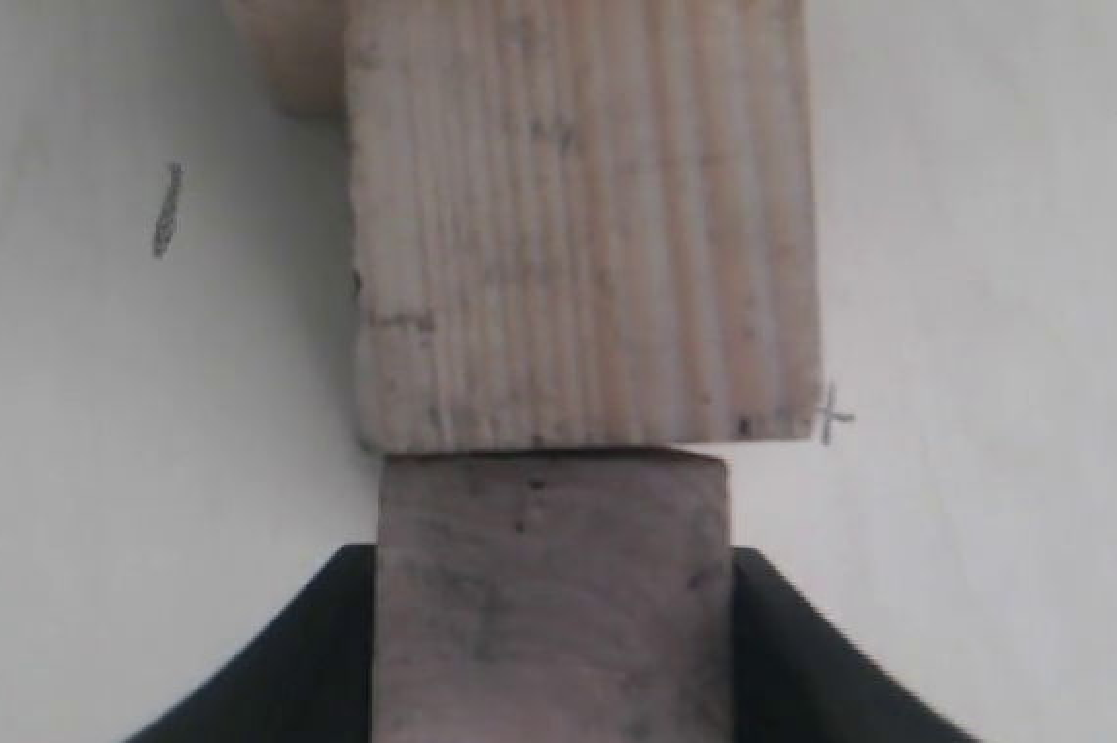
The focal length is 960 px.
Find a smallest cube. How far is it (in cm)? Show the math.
Location: (551, 672)
Edges: (374, 636), (730, 636)
Apparent size = 730 - 374 = 356 px
Actual size: about 3.5 cm
Distance from the camera = focal length * actual size / apparent size = 960 * 3.5 / 356 = 9.4 cm
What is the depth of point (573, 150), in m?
0.093
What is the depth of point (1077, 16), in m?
0.163
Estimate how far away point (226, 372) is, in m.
0.142
